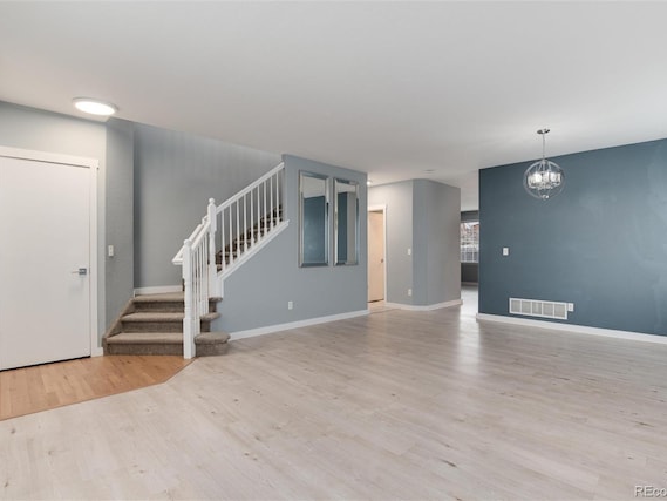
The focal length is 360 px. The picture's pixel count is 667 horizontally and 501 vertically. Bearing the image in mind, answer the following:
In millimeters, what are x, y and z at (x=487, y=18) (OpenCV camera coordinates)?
(961, -1452, 2239)

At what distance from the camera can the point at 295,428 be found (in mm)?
2431

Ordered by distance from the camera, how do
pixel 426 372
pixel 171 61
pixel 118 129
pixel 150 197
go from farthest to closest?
pixel 150 197 → pixel 118 129 → pixel 426 372 → pixel 171 61

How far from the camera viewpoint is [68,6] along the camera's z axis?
2.15m

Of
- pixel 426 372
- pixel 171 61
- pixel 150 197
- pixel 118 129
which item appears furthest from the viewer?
pixel 150 197

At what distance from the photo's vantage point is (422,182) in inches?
292

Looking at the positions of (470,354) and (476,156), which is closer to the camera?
(470,354)

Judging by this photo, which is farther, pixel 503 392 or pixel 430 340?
pixel 430 340

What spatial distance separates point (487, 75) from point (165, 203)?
186 inches

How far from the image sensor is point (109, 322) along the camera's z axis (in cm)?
426

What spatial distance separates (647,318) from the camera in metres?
4.85

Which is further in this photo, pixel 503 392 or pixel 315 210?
pixel 315 210

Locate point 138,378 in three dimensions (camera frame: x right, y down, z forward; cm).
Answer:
(-184, 121, 340)

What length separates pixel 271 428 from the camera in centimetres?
244

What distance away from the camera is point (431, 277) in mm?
7525

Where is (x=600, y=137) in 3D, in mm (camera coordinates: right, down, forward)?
(3529, -1485, 4717)

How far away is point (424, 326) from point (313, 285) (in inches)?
75.6

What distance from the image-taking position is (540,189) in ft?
14.6

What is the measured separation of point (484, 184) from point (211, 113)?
4.88 meters

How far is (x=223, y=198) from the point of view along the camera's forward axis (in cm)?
624

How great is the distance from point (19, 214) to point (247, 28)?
3169 mm

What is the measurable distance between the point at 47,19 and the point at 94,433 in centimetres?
269

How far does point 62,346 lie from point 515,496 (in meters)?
4.42
